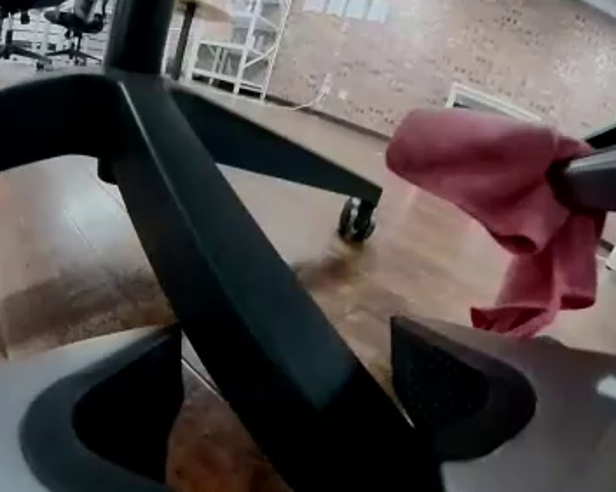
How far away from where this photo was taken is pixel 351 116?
9.526ft

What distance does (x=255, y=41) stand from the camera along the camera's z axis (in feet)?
9.35

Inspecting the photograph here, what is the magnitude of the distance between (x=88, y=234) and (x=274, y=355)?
0.26 meters

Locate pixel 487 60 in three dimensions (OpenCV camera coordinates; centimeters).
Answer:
(197.7, -187.1, 208.3)

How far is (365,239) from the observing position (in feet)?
1.40

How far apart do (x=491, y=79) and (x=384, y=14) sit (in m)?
1.42

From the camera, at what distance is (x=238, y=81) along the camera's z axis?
9.162 ft

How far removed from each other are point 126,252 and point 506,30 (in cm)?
362.1

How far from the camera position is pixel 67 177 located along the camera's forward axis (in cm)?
27.9

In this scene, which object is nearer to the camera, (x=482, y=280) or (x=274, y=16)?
(x=482, y=280)

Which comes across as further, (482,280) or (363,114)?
(363,114)

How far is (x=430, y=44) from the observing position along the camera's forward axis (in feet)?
7.41

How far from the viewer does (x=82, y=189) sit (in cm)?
27.3

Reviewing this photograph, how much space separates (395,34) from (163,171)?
3.43 m

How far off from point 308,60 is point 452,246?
10.878 feet

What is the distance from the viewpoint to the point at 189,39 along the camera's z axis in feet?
8.86

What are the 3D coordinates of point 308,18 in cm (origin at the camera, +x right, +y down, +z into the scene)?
(5.4, -292.1, 262.9)

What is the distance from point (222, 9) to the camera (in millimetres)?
1609

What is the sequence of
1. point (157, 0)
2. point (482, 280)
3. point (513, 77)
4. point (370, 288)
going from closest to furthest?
point (157, 0) → point (370, 288) → point (482, 280) → point (513, 77)

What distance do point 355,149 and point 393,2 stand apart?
245.9 cm

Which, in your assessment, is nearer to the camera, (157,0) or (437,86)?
(157,0)

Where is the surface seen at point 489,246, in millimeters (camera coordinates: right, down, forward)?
(480, 16, 637)

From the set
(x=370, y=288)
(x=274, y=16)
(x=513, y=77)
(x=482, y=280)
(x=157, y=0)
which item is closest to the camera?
(x=157, y=0)
